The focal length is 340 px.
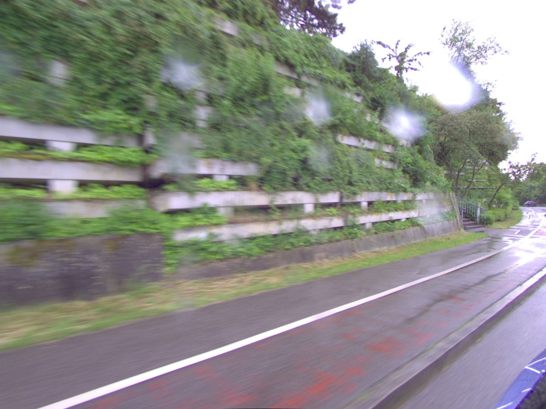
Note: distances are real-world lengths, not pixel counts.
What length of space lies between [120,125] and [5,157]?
1664 mm

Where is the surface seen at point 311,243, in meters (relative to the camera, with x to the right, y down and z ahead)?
(0.83, 0.83, 7.46)

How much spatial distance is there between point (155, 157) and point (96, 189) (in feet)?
3.43

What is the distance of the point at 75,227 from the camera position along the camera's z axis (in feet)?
14.9

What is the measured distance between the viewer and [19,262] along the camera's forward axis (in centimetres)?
396

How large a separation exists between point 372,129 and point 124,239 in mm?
8976

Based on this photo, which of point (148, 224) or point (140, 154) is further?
point (140, 154)

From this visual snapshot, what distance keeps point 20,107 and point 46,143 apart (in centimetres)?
56

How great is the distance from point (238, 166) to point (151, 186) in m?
1.81

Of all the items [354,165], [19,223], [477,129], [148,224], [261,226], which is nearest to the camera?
[19,223]

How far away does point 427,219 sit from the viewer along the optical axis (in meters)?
12.5

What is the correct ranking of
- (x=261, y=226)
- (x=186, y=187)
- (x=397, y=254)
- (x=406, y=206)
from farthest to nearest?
(x=406, y=206), (x=397, y=254), (x=261, y=226), (x=186, y=187)

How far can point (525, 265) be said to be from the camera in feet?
25.5

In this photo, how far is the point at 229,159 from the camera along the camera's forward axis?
644 cm

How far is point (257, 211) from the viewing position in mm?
6986

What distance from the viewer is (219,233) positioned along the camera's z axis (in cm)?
591

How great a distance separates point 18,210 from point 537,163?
30.0 m

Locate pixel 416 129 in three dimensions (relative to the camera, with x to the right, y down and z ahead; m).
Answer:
(6.63, -3.34, 15.84)

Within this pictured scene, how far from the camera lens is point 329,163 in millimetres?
8547

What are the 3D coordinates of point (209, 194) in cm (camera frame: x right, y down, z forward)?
(-113, -17, 598)

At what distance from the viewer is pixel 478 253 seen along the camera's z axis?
9.61 meters

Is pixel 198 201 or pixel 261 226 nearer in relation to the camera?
pixel 198 201

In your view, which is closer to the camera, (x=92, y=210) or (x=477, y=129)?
(x=92, y=210)
